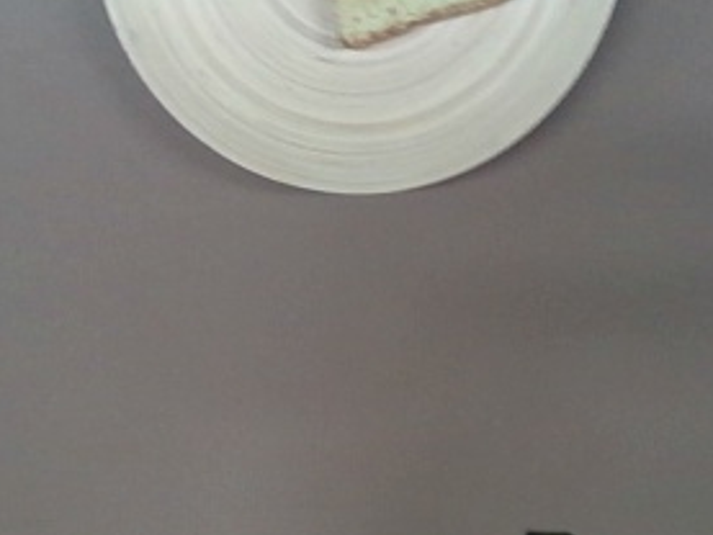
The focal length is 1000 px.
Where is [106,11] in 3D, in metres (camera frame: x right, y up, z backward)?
(-0.158, 0.162, -0.613)

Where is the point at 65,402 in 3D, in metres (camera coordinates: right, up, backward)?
(-0.198, -0.091, -0.672)

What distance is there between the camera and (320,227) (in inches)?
25.40

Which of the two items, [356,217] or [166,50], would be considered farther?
[356,217]

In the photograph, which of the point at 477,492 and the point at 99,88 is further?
the point at 477,492

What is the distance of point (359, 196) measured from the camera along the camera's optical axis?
2.099 ft

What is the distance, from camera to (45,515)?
69.3 cm

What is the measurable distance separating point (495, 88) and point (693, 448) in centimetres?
27.6

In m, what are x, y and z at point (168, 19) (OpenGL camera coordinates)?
(-0.113, 0.150, -0.587)

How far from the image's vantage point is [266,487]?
2.250 ft

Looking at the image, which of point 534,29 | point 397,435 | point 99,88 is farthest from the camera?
point 397,435

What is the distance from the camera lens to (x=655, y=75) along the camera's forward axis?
2.034 ft

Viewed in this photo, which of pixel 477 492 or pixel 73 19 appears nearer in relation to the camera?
pixel 73 19

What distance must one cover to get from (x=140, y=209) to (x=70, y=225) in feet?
0.156

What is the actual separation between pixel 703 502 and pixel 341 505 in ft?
0.789

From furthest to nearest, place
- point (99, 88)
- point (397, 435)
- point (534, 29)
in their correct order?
1. point (397, 435)
2. point (99, 88)
3. point (534, 29)

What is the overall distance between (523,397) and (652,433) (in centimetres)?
8.7

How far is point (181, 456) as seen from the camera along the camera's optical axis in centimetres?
68.1

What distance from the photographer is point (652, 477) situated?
2.232ft

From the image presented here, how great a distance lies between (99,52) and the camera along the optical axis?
0.619m

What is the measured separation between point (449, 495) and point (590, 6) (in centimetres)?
33.0

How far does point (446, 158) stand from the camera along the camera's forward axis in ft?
2.007

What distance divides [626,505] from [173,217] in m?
0.356
